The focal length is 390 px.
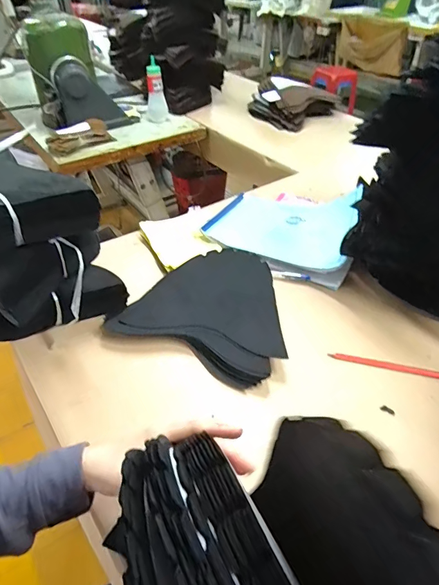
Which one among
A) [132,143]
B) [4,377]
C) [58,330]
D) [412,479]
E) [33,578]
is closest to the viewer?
[412,479]

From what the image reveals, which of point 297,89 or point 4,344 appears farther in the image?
point 4,344

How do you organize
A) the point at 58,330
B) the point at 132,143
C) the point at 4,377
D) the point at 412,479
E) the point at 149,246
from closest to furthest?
the point at 412,479
the point at 58,330
the point at 149,246
the point at 132,143
the point at 4,377

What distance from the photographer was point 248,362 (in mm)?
563

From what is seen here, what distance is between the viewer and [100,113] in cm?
134.9

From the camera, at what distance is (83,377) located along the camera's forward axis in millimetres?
588

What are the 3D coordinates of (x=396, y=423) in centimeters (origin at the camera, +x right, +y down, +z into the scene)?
(23.1, 17.2, 51.0)

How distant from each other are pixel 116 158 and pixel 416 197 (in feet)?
3.045

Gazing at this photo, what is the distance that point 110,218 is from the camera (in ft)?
6.600

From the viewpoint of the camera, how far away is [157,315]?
0.611 metres

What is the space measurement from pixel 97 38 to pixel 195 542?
237.7 centimetres

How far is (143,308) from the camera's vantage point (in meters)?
0.628

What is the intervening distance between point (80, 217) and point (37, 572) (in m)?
1.065

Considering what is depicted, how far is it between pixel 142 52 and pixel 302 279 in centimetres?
118.0

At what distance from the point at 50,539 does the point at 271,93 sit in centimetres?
154.7

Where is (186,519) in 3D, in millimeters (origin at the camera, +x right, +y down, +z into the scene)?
(-19, 132, 226)

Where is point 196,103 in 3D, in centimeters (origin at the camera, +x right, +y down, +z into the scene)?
(-8.6, -69.7, 143.5)

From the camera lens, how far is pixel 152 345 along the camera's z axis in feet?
1.945

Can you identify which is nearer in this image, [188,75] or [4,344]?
[188,75]

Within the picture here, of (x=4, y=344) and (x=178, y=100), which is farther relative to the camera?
(x=4, y=344)

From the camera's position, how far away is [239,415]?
53.0 centimetres

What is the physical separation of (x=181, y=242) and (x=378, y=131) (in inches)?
15.78

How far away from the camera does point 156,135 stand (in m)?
1.360
